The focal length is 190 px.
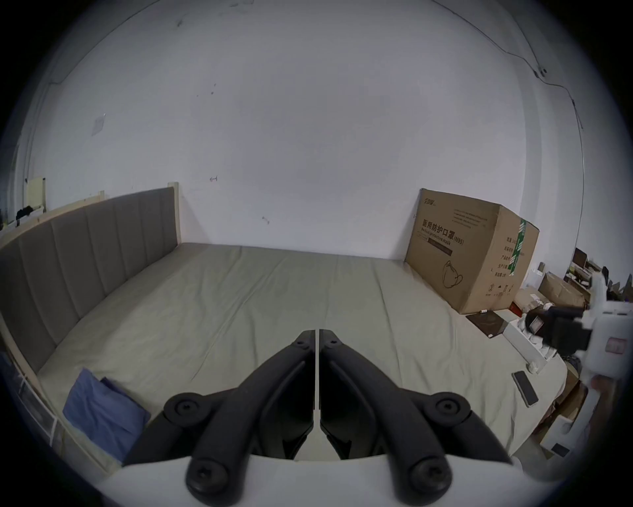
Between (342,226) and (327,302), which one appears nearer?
(327,302)

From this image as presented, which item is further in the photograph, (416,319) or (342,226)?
(342,226)

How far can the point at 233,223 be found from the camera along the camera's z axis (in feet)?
3.422

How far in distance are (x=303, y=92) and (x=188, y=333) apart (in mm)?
1214

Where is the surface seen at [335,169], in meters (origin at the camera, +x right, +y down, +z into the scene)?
(0.102, -0.475, 0.976)

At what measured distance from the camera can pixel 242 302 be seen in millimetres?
590

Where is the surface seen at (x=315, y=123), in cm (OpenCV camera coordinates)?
(-0.6, -71.7, 86.9)

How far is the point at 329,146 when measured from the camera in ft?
3.033

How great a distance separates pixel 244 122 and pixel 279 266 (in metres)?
0.830

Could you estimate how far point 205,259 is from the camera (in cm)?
84.6

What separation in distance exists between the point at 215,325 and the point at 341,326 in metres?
0.382

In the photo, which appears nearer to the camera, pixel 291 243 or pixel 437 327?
pixel 437 327

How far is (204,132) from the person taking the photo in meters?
0.820

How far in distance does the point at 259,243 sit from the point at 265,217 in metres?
0.163

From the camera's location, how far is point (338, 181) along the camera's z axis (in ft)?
3.296

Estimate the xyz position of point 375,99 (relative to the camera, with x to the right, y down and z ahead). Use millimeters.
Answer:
(338, -896, 813)

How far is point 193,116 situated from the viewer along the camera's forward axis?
76.7cm

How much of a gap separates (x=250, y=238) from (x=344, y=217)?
572mm

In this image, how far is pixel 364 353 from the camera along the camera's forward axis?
0.455 meters

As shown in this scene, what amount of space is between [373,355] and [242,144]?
1139 mm

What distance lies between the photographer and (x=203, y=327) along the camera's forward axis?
452mm
